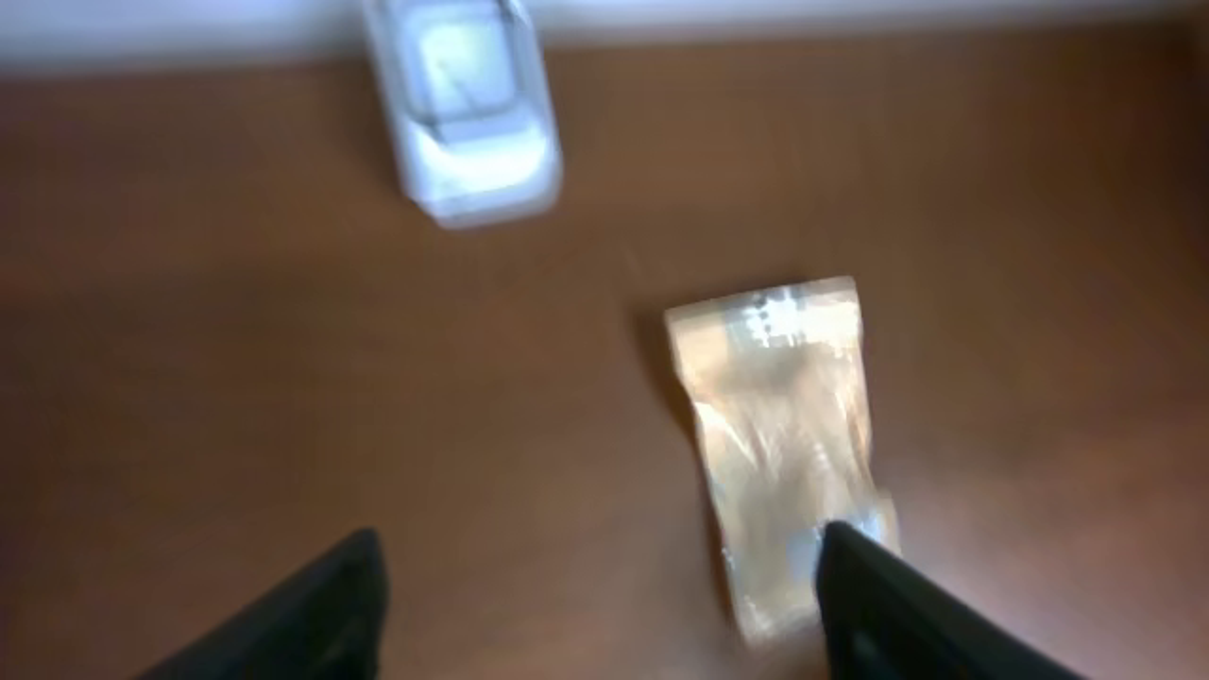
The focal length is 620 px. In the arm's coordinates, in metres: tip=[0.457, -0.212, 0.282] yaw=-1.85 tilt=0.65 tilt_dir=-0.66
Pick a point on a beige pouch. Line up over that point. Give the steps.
Beige pouch: pixel (766, 342)
Spot straight below the gripper: (469, 460)
Error right in the picture ≈ 0.195 m
Error up in the picture ≈ 0.080 m
Picture right, in the arm's axes = (cos(yaw), sin(yaw)) = (cos(-1.85), sin(-1.85)) = (-0.276, -0.961)
Picture up, in the arm's axes = (-sin(yaw), cos(yaw)) = (0.961, -0.276)
Move = error right * picture right + error up * picture up = 0.195 * (-0.276, -0.961) + 0.080 * (0.961, -0.276) = (0.023, -0.209) m
New position = tip + move = (0.457, -0.212) + (0.023, -0.209) = (0.480, -0.421) m
Distance to move = sqrt(0.023^2 + (-0.209)^2) = 0.210 m
Lined up to begin with (within 0.02 m)? 0.210 >= 0.02, so no
